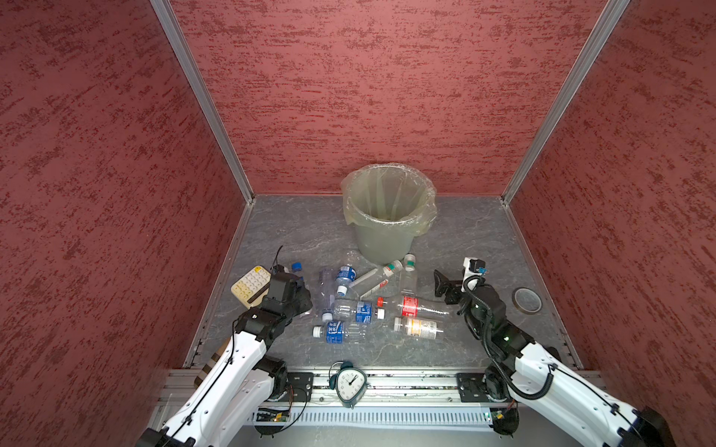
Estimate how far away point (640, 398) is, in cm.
66.7
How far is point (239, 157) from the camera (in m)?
1.122
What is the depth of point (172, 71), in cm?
78.6
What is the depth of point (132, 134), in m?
0.651
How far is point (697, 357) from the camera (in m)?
0.552
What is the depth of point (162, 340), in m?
0.751
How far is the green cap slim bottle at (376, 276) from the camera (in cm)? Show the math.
Actual size ≈ 20.0 cm
Edge pixels: (352, 290), (401, 262)
Apparent size = sqrt((401 - 352)^2 + (290 - 262)^2) = 56 px
Focal length ≈ 270 px
Depth = focal length * actual size / apparent size = 270 * 20.0 / 56 = 96.4 cm
